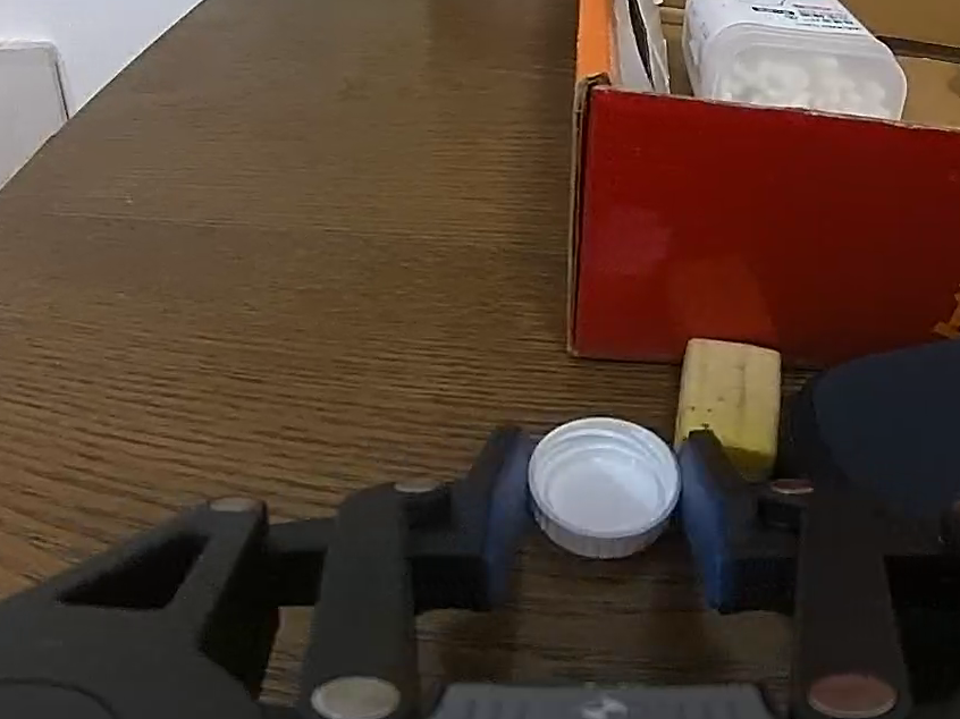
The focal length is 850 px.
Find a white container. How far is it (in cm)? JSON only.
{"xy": [791, 47], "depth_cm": 26.5}
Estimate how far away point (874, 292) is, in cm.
18.4
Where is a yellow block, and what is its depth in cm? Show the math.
Position in the image: (731, 400)
Endpoints: (678, 401), (779, 414)
Apparent size = √((779 − 678)² + (414 − 401)²) = 102 px
Real size ≈ 2.2 cm
Distance from the camera = focal length × real size ÷ apparent size = 850 × 2.2 ÷ 102 = 18.3 cm
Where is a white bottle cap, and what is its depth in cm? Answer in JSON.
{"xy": [604, 483], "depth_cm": 14.0}
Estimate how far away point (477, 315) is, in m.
0.21
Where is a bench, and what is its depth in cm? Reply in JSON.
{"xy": [252, 256], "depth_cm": 22.5}
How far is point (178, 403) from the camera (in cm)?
18.0
